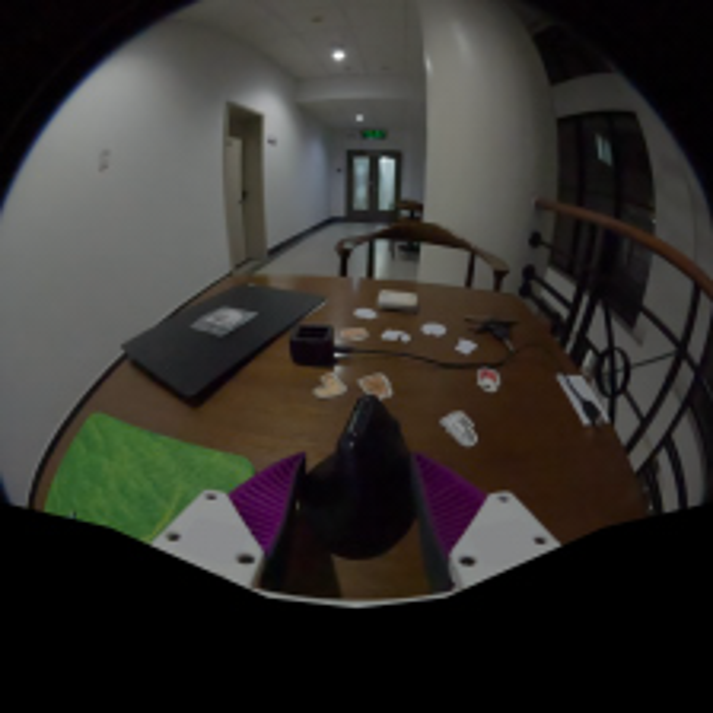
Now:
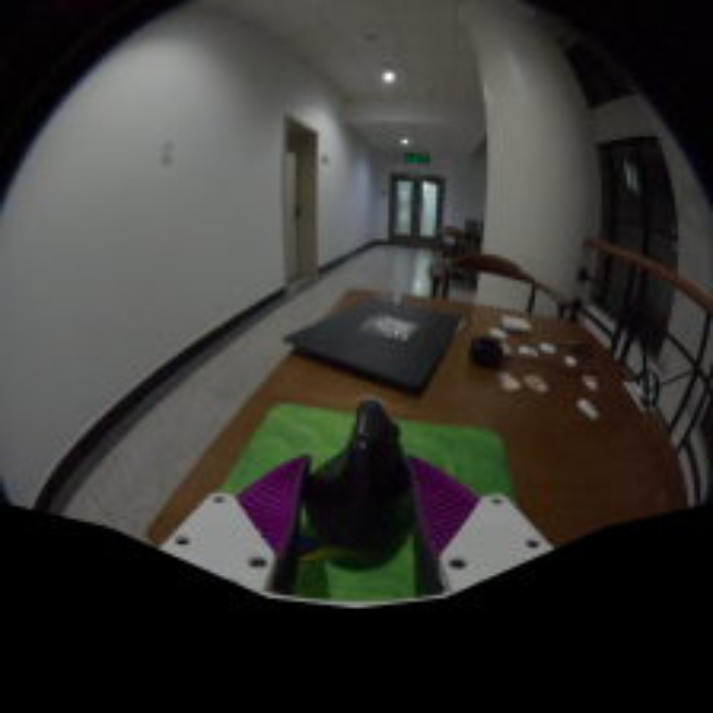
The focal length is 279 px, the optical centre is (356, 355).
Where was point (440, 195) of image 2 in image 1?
[398, 169]
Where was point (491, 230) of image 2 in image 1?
[430, 201]
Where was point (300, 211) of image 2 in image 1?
[247, 195]
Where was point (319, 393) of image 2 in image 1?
[124, 402]
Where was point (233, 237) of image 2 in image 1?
[172, 229]
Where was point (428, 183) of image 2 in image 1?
[385, 157]
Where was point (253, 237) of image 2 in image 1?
[193, 226]
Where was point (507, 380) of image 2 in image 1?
[329, 382]
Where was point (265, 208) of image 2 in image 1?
[206, 196]
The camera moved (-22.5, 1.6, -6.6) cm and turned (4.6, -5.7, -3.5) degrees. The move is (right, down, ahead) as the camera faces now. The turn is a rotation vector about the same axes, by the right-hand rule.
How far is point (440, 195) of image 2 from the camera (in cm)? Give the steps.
In image 1: (398, 169)
Lens distortion: too large to triangulate
Depth ~ 539.2 cm
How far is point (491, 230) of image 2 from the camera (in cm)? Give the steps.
In image 1: (430, 201)
Lens distortion: too large to triangulate
Depth ~ 148.6 cm
